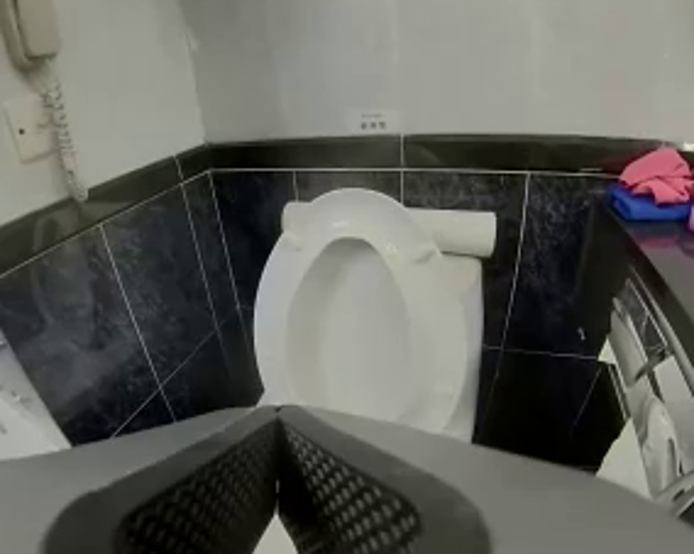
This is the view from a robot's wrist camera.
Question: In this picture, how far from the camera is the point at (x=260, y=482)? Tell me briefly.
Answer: Maybe 102 mm.

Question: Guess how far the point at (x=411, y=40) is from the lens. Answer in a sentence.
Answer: The point at (x=411, y=40) sits about 568 mm away.

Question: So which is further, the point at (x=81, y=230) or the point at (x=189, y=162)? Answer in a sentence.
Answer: The point at (x=189, y=162) lies farther out.

